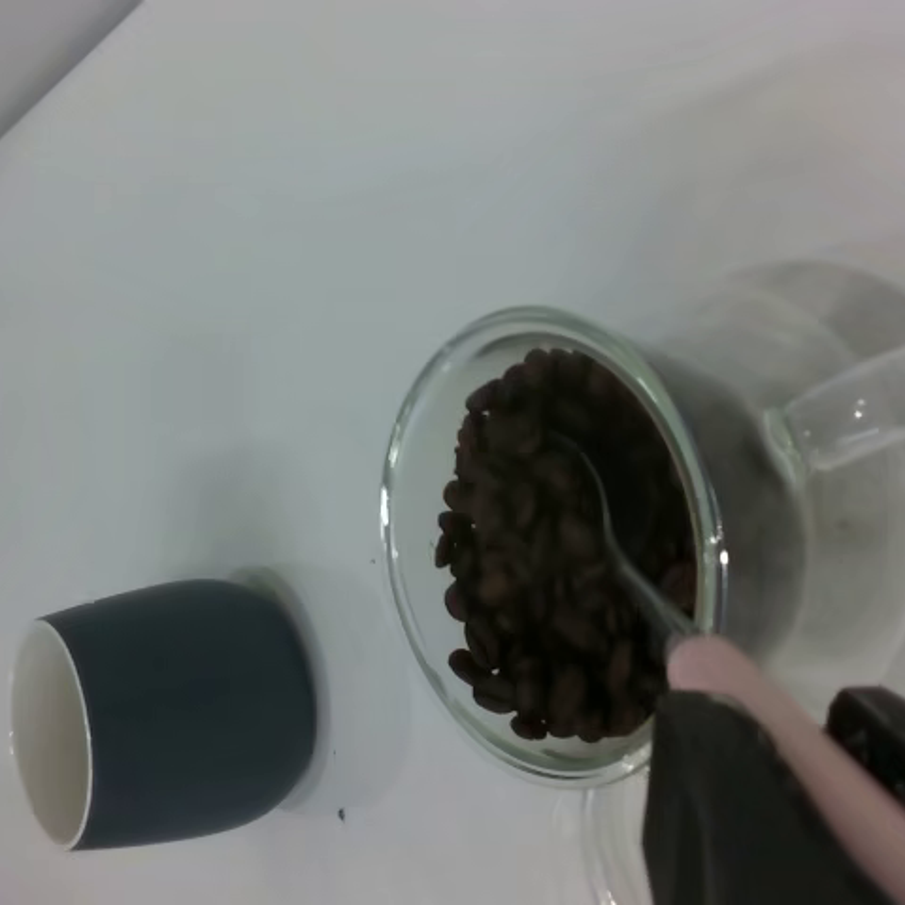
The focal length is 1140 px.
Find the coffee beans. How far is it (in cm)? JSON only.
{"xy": [543, 585], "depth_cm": 22.4}
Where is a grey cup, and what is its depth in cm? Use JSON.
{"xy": [174, 706], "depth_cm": 38.3}
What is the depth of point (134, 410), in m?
0.534
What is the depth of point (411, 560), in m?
0.247
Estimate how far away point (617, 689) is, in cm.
20.7
